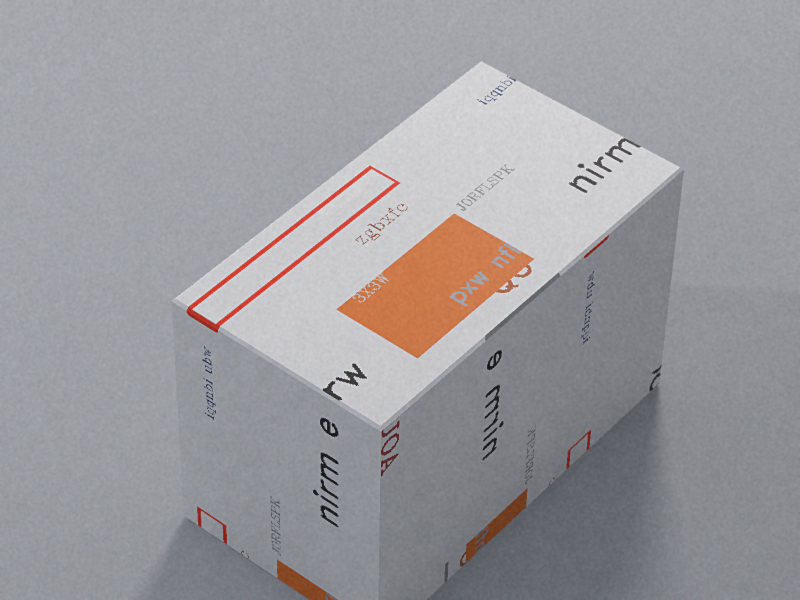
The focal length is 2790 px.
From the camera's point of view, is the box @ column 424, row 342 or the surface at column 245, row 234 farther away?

The surface at column 245, row 234.

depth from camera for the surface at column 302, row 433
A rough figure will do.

About 0.68 m.

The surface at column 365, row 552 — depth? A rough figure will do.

About 0.70 m.

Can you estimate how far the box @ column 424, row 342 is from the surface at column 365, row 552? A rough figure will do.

About 0.06 m.

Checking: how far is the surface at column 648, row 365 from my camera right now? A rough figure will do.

About 0.77 m.

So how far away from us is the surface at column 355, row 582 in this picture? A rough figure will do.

About 0.71 m.

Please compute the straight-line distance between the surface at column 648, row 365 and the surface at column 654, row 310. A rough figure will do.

About 0.02 m.

